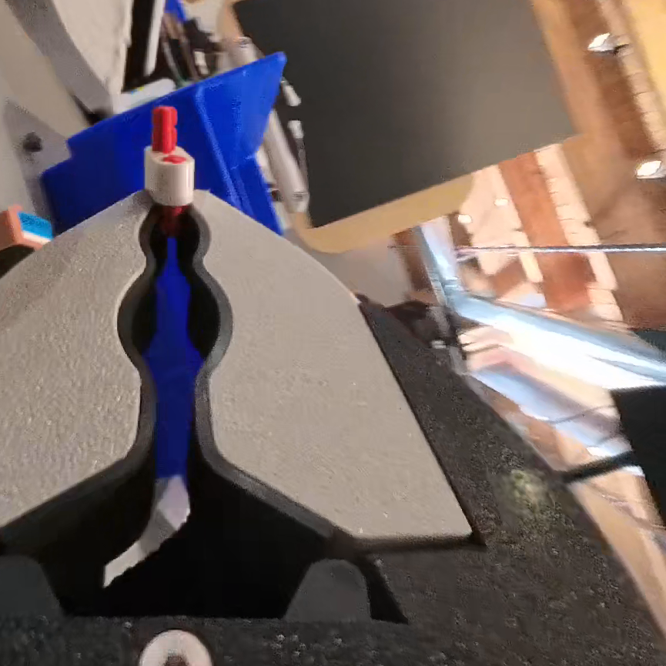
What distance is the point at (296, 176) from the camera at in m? 0.703 m
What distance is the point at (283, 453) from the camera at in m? 0.076 m
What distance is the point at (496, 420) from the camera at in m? 0.088 m
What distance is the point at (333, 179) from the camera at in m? 0.730 m
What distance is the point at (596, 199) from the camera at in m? 4.871 m
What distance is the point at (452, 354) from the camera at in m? 1.941 m
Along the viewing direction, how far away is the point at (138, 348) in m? 0.103 m
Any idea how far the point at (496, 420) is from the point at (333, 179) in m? 0.671 m
